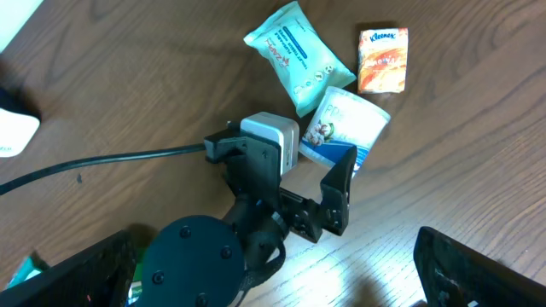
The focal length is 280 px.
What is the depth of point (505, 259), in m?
0.334
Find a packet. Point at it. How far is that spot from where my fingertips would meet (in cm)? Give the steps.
Where the fingertips would meet: at (269, 253), depth ≈ 9.5 cm
Packet: at (384, 43), depth ≈ 32.3 cm
Forward = object depth - fingertip depth = 32.3 - 9.5 = 22.8 cm
Right of the fingertips ≈ 13.4 cm
Down from the fingertips ≈ -16.3 cm
Straight-line distance = √(forward² + right² + down²) = √(22.8² + 13.4² + (-16.3)²) = 31.1 cm
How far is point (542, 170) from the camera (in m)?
0.322
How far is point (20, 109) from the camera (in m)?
0.450
